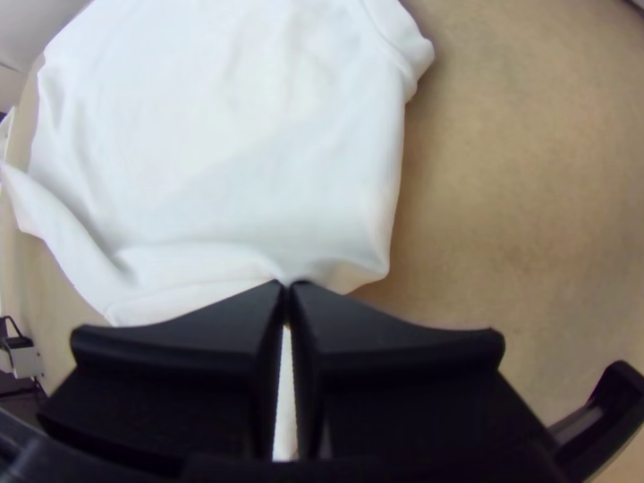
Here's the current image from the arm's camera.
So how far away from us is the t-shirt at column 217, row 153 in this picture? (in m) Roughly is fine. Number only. 0.19
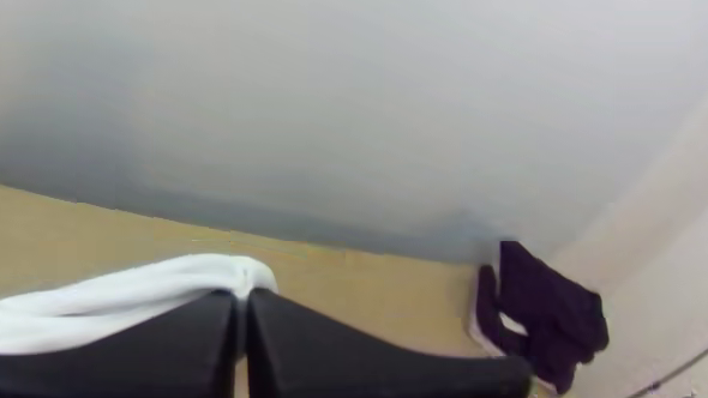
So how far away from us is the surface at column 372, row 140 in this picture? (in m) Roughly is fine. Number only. 0.71
